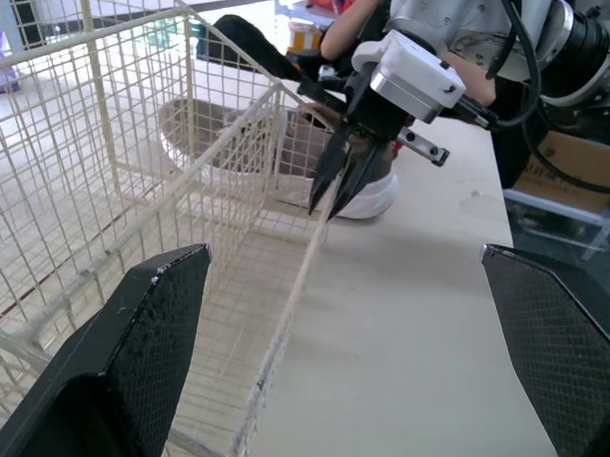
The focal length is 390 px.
(1) Please estimate how far the surface at 419,216 lies from the surface at 373,62. Use centimetres. Roughly is fine. Don't use digits.
Solution: Twenty centimetres.
(2) distance camera the surface at 323,305
Use centimetres. Roughly is fine. Don't use digits.
Solution: Thirty centimetres.
(3) If you measured straight from the surface at 323,305 to the surface at 557,295 with a ruler, what would you get? Use centimetres. Roughly is fine. Don't use digits.
Solution: Twenty-four centimetres.
(4) Looking at this photo, what's the depth of the surface at 557,295? Use centimetres. Roughly is fine. Don't use digits.
Solution: Seven centimetres.
